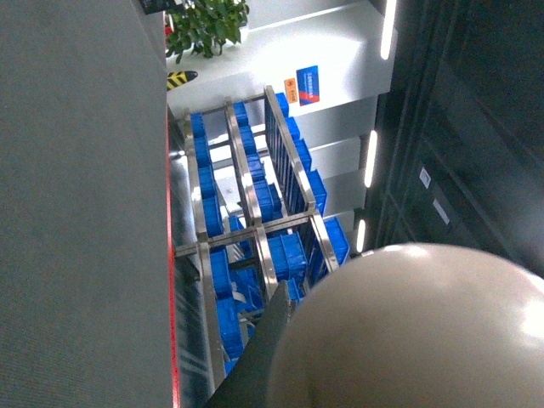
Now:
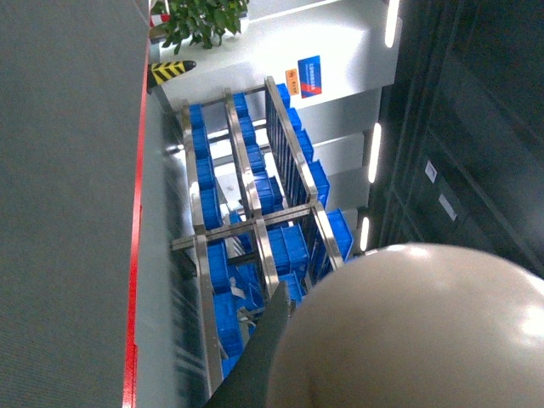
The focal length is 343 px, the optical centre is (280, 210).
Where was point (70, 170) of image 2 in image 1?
[132, 234]
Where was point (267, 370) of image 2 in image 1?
on the gripper
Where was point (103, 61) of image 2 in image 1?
[141, 126]
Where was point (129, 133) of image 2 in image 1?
[161, 183]
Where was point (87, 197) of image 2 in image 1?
[143, 252]
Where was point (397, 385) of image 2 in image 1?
on the gripper
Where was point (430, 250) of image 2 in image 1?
on the gripper
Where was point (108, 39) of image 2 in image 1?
[142, 103]
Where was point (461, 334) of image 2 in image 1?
on the gripper
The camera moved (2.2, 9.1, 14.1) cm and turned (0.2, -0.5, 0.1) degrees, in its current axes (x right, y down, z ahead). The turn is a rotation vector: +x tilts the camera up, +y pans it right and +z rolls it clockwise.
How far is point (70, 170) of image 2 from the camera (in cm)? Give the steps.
Same point in image 1: (132, 234)
Lens distortion: small
Corrected for the turn = (132, 234) rotated by (-0.2, 0.5, -0.1) degrees = (136, 235)
Parallax in x = 136 - 70 = 66 px
Pixels from centre = 136 - 280 = -144 px
Depth = (focal length * move right - pixels from centre * move ahead) / parallax = (343 * 2.2 - (-144) * 14.1) / 66 = (754.6 - (-2030.4)) / 66 = 2785 / 66 = 42.2 cm
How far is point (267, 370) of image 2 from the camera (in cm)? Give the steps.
Same point in image 1: it moves with the camera, so can't triangulate
Estimated depth ≈ 8.6 cm
